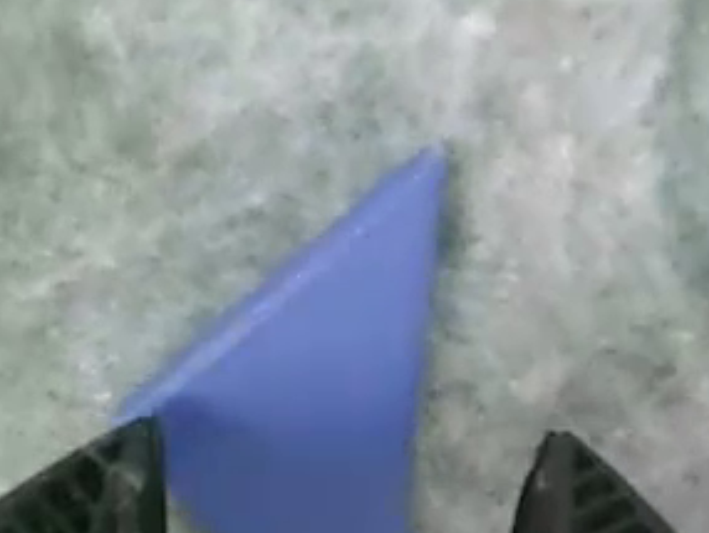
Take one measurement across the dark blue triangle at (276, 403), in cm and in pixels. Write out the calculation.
Real size: about 3.1 cm
Edge pixels: (141, 388), (414, 419)
Apparent size = sqrt((414 - 141)^2 + (419 - 388)^2) = 275 px
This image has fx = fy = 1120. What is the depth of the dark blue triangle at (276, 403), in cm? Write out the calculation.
Depth = focal length * real size / apparent size = 1120 * 3.1 / 275 = 12.6 cm
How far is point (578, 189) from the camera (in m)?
0.128
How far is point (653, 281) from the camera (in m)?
0.131
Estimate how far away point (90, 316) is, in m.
0.131
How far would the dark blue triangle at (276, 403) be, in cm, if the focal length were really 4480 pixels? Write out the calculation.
Depth = focal length * real size / apparent size = 4480 * 3.1 / 275 = 50.5 cm
